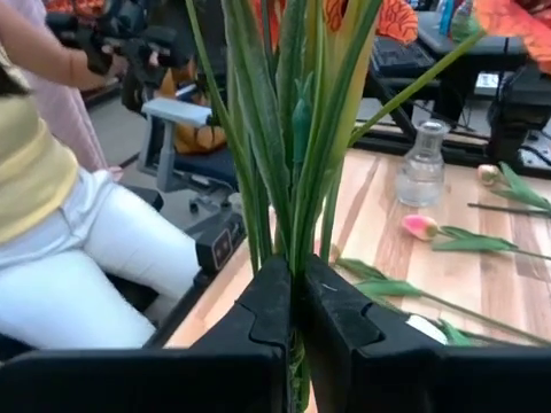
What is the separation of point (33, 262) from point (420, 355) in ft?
2.514

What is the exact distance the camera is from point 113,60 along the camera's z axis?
1.843 feet

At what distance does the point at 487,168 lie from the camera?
68.3 centimetres

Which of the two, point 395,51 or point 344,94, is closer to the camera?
point 344,94

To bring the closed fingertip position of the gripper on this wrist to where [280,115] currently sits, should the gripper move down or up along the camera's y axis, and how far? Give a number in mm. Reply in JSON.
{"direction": "up", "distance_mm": 46}

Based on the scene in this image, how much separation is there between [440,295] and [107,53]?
58.1 cm

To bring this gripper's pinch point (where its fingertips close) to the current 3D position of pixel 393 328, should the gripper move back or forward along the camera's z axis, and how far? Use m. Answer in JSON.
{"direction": "back", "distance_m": 0.045}

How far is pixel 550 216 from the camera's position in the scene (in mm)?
605

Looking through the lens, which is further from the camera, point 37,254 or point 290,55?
point 37,254

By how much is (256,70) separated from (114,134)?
2896mm

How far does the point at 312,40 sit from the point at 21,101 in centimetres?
66.4

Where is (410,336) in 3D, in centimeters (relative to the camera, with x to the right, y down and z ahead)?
(2.2, 2.1, 6.1)

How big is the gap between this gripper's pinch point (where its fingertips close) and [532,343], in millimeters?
427

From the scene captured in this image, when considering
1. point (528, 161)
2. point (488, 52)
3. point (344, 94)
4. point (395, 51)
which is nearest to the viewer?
point (344, 94)

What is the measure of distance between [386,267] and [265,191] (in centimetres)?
43.1

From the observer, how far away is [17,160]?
1.996 feet

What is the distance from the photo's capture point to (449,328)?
0.399 meters

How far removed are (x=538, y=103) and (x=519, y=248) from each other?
0.269 meters

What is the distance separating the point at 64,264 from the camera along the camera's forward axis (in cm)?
67.9

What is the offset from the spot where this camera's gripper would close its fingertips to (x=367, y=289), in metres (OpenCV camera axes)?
(0.110, 0.085, 0.359)

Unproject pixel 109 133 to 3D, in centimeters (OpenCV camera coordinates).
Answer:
(-124.8, -54.8, 271.8)

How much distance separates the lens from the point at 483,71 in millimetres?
900

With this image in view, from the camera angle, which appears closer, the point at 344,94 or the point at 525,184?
the point at 344,94

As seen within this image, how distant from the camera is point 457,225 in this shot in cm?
58.7

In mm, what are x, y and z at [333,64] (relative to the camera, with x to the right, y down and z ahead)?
(16, -40, 104)

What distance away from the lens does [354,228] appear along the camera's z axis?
0.583 meters

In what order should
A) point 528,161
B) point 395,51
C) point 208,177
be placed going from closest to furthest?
point 528,161, point 395,51, point 208,177
